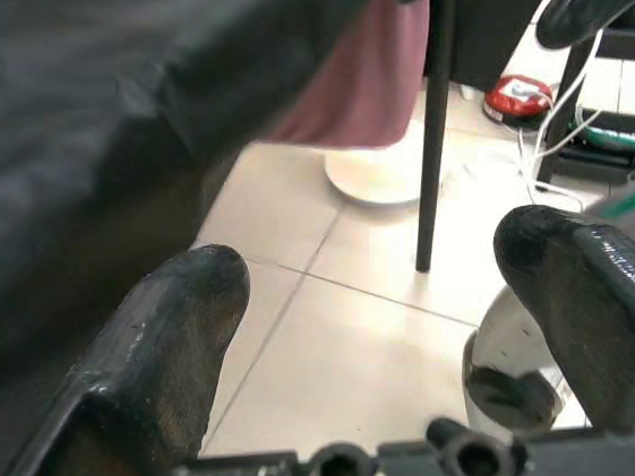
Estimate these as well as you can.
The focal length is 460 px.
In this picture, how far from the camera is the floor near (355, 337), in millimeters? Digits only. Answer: 843
